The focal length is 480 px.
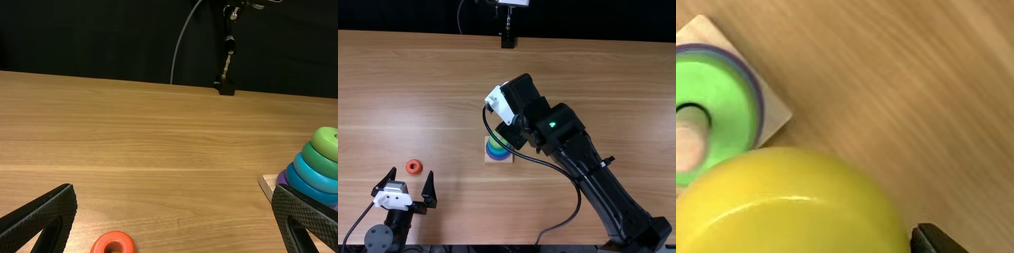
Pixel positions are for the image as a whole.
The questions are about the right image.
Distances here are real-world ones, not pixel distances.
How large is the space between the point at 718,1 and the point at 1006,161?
0.229m

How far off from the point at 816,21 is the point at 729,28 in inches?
2.25

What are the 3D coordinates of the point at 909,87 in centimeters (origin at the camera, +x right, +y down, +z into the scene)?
(4.3, -2.7, 33.6)

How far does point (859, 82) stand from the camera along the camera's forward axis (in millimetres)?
326

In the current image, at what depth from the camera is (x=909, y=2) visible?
1.082ft

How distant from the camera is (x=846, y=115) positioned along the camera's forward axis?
0.326 m

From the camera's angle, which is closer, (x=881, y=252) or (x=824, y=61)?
(x=881, y=252)

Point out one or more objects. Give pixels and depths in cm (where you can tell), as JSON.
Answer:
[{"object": "yellow ring", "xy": [782, 192]}, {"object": "wooden peg", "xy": [685, 139], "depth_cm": 14.6}]

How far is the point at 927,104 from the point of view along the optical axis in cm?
34.1

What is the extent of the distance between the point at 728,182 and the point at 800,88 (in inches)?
9.26

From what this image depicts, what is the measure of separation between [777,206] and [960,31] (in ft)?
0.952

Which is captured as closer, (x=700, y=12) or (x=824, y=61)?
(x=700, y=12)

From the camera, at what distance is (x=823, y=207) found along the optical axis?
80 mm

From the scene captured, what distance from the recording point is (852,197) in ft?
0.274

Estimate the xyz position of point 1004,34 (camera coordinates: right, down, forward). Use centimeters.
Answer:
(11.2, -6.6, 35.2)

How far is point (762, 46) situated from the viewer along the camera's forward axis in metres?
0.305

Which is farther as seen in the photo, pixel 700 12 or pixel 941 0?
pixel 941 0

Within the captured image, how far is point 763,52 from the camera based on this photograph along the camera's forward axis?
30.5 centimetres
